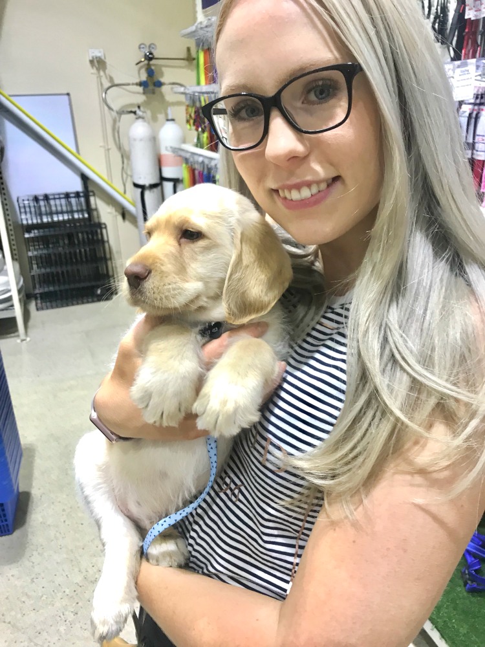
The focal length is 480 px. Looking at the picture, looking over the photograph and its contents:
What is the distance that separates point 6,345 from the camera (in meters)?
3.29

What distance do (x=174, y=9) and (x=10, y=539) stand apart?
12.9 feet

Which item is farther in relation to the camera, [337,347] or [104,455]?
[104,455]

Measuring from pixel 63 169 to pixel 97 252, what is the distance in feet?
2.36

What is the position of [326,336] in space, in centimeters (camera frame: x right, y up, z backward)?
(14, -2, -80)

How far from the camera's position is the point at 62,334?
3.42 m

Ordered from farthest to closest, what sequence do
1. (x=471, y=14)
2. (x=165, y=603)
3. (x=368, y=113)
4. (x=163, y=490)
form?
(x=471, y=14)
(x=163, y=490)
(x=165, y=603)
(x=368, y=113)

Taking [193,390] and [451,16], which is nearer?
[193,390]

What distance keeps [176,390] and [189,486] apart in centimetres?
23

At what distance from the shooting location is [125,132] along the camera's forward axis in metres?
4.07

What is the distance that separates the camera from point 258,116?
0.74 m

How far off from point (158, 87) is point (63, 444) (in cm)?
306

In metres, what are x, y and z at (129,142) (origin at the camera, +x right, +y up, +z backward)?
(-0.92, 1.47, -3.93)

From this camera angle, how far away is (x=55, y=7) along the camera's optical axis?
142 inches

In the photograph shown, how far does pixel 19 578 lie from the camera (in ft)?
5.67

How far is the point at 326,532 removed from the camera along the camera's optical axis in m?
0.66

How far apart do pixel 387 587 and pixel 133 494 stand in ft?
1.92

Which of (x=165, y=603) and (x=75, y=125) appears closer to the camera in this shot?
(x=165, y=603)

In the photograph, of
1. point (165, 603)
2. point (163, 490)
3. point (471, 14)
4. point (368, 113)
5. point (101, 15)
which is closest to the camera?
point (368, 113)

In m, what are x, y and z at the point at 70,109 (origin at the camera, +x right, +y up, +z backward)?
(-1.37, 1.69, -3.84)

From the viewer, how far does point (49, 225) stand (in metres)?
3.84

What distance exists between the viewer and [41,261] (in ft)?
12.6

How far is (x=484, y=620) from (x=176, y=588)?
1.18 metres
